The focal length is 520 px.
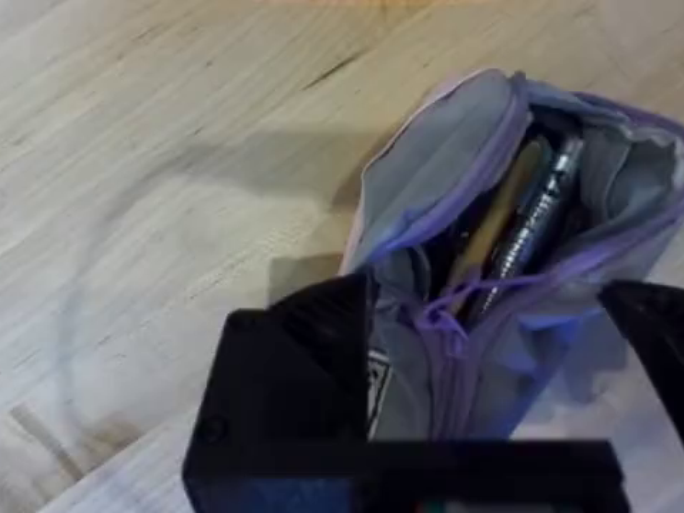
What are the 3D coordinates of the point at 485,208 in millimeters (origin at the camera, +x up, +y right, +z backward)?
(20, 60, -215)

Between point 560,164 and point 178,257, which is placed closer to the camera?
point 560,164

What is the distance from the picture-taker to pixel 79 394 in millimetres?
251

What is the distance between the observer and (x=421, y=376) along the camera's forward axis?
206 mm

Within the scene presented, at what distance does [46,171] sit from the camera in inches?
9.78

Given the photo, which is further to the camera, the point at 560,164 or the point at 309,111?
the point at 309,111

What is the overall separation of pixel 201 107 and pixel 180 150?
2.3 centimetres

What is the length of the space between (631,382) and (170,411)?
9.15 inches

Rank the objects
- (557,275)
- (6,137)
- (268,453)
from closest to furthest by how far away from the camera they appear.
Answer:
(268,453), (557,275), (6,137)

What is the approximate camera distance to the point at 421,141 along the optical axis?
209 millimetres

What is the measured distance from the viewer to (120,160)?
0.818ft

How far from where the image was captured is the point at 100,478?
0.252 metres

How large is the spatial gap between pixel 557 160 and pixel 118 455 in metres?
0.239

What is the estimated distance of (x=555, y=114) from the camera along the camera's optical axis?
21.1 cm

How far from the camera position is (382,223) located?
201mm

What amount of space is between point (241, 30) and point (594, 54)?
17.5cm

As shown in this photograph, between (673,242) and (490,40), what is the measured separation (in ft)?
0.460

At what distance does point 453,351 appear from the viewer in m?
0.203

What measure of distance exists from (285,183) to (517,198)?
108 mm

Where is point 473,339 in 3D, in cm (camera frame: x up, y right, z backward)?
(-3.3, 5.2, -20.3)

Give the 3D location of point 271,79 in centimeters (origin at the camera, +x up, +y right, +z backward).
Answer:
(8.4, -3.3, -25.1)

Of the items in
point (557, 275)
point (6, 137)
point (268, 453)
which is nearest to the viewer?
point (268, 453)

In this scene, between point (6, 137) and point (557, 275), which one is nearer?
point (557, 275)
